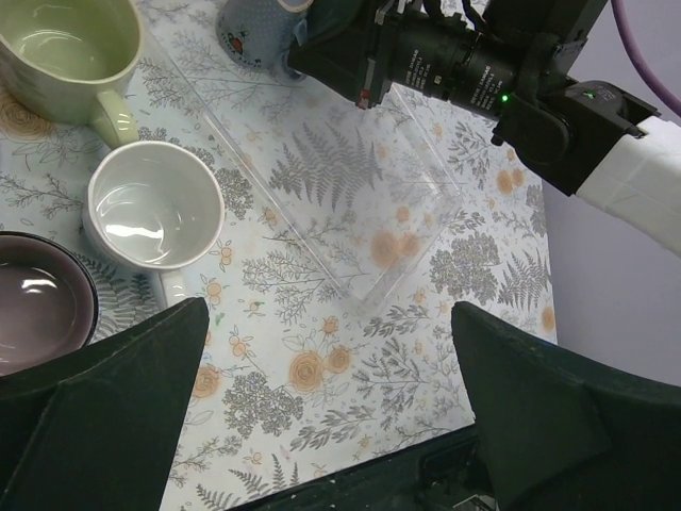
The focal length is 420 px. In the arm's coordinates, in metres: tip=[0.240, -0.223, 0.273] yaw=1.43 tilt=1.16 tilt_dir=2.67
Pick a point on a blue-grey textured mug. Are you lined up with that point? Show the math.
Blue-grey textured mug: at (256, 29)
Where the gripper would land if lowered vertically: (152, 321)
Gap right in the image ≈ 0.057 m
Gap up in the image ≈ 0.268 m
Image right, in the arm's axes = (cos(yaw), sin(yaw)) = (cos(1.43), sin(1.43)) = (0.140, 0.990)
Image up, in the arm's axes = (-sin(yaw), cos(yaw)) = (-0.990, 0.140)
Move = gap right × image right + gap up × image up = 0.057 × (0.140, 0.990) + 0.268 × (-0.990, 0.140) = (-0.257, 0.094) m
Target = tip + move = (0.240, -0.223) + (-0.257, 0.094) = (-0.017, -0.129) m
Distance to move = √((-0.257)² + 0.094²) = 0.274 m
Lined up (within 0.02 m)? 0.274 ≥ 0.02, so no
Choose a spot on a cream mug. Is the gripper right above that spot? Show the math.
Cream mug: at (154, 204)
Where the gripper would land if lowered vertically: (152, 321)
Gap right in the image ≈ -0.008 m
Gap up in the image ≈ 0.099 m
Image right, in the arm's axes = (cos(yaw), sin(yaw)) = (cos(1.43), sin(1.43)) = (0.140, 0.990)
Image up, in the arm's axes = (-sin(yaw), cos(yaw)) = (-0.990, 0.140)
Move = gap right × image right + gap up × image up = -0.008 × (0.140, 0.990) + 0.099 × (-0.990, 0.140) = (-0.099, 0.006) m
Target = tip + move = (0.240, -0.223) + (-0.099, 0.006) = (0.141, -0.217) m
Distance to move = √((-0.099)² + 0.006²) = 0.099 m
Lined up (within 0.02 m)? 0.099 ≥ 0.02, so no
